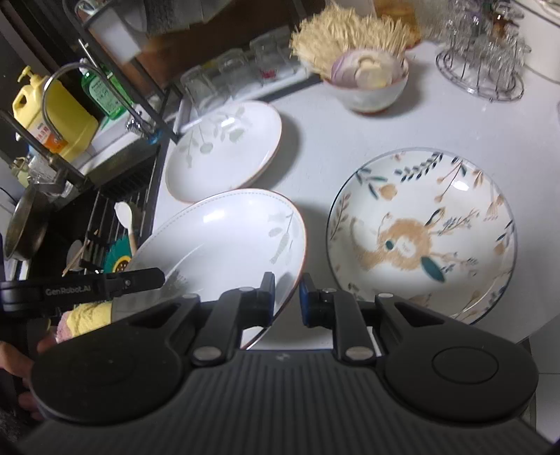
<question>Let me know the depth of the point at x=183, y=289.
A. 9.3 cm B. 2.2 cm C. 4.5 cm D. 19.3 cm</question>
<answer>D. 19.3 cm</answer>
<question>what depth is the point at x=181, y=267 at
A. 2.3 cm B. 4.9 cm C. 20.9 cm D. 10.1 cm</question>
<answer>C. 20.9 cm</answer>
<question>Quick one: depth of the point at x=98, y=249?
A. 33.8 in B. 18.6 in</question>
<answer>B. 18.6 in</answer>
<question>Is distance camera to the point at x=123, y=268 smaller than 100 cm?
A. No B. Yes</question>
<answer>B. Yes</answer>
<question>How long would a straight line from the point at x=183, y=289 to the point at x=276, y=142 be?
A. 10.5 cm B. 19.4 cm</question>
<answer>B. 19.4 cm</answer>
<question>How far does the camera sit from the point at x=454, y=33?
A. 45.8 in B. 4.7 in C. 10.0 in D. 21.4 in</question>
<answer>C. 10.0 in</answer>
